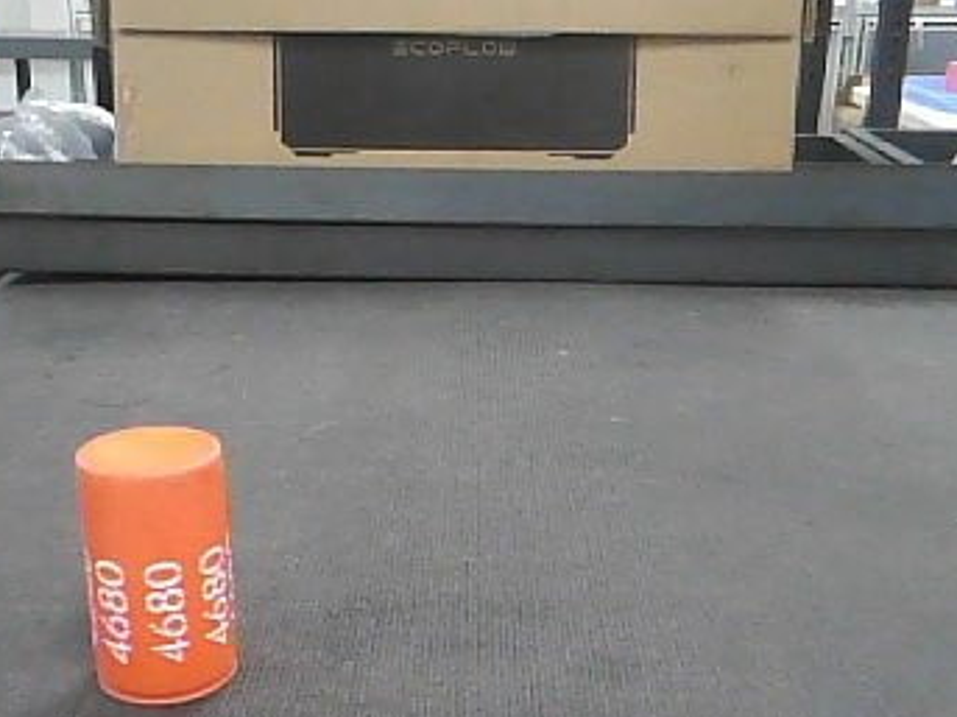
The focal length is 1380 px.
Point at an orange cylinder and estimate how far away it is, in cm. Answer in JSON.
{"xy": [152, 484], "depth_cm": 40.1}
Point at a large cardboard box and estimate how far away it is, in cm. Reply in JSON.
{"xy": [252, 99], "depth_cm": 91.5}
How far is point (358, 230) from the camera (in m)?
0.921
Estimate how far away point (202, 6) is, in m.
0.899
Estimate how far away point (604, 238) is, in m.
0.915
